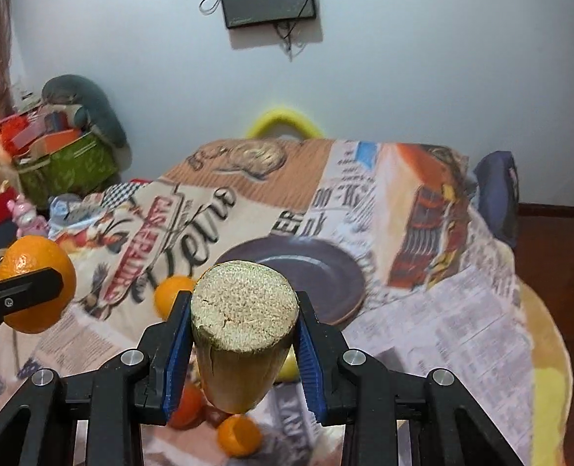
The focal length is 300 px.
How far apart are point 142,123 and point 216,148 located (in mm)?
1061

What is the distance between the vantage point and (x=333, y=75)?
1202 millimetres

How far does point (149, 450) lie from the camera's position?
0.195 meters

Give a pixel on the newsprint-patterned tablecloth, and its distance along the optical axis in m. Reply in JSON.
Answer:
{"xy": [468, 309], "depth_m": 0.316}

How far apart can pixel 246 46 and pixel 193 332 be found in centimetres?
138.0

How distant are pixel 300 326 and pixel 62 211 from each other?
0.803m

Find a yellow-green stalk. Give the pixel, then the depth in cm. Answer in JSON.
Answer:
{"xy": [243, 343], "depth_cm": 9.0}

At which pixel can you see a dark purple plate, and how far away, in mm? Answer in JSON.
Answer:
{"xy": [297, 274], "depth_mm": 395}

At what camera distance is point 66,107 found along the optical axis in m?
1.197

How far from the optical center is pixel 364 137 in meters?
1.346

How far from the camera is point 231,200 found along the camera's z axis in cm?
53.7

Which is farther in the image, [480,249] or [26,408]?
[480,249]

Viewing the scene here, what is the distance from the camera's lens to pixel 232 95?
1.311 metres

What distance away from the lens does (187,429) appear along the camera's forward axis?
22.3 cm

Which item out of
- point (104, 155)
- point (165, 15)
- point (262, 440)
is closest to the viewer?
point (262, 440)

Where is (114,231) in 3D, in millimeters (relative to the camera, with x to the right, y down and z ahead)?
(-290, -1, 454)

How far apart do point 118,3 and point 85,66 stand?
1.402 feet

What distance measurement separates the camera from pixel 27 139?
1087 millimetres

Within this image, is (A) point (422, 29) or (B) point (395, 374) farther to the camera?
(A) point (422, 29)

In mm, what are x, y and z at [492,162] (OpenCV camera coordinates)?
(974, -314, 1153)
